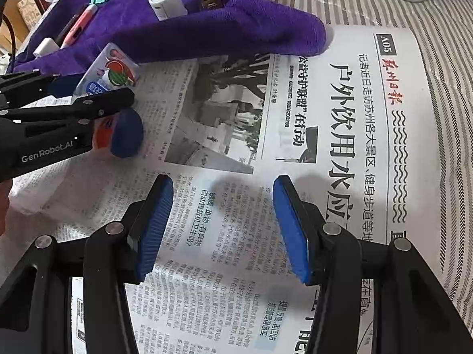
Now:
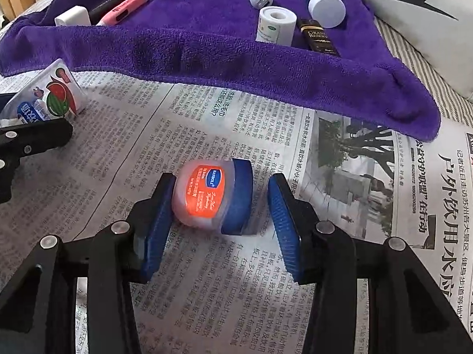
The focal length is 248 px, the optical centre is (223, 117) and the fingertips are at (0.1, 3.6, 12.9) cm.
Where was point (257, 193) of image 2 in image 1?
[148, 131]
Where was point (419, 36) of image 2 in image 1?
out of view
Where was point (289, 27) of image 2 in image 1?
[171, 1]
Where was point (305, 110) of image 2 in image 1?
[189, 60]
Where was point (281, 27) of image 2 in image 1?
[163, 4]
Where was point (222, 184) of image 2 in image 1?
[112, 128]
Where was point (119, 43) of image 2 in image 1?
[73, 57]
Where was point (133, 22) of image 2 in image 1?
[85, 35]
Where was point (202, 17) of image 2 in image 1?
[129, 12]
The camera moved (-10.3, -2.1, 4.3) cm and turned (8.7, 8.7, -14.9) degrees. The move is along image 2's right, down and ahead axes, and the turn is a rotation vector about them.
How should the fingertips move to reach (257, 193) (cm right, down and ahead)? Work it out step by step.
Same point in image 1: (148, 131)
Lens distortion: small
Without the rotation = (148, 131) rotated by (-8.7, -8.7, 14.9) degrees = (97, 144)
Shift in x = 97 − 257 = -160 px
Pixels from centre = 97 − 223 = -126 px
Depth = (focal length × move right − pixels from centre × move ahead) ÷ shift = (248 × (-10.3) − (-126) × 4.3) ÷ (-160) = (-2554.4 − (-541.8)) ÷ (-160) = -2012.6 ÷ (-160) = 12.6 cm
Right of the camera ≈ 1.8 cm
Down from the camera ≈ 4.0 cm
From the fingertips = (right, down, depth) − fingertips = (1.8, 4.0, 12.6) − (0.1, 3.6, 12.9) = (1.7, 0.4, -0.3) cm
Would the fingertips close on that exact spot? yes
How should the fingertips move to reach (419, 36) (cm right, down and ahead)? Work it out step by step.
Same point in image 1: out of view, so can't triangulate
Estimated depth ≈ 20.2 cm
Right of the camera ≈ 22.0 cm
Down from the camera ≈ -9.2 cm
From the fingertips = (right, down, depth) − fingertips = (22.0, -9.2, 20.2) − (0.1, 3.6, 12.9) = (21.9, -12.8, 7.3) cm
Would the fingertips close on that exact spot? no
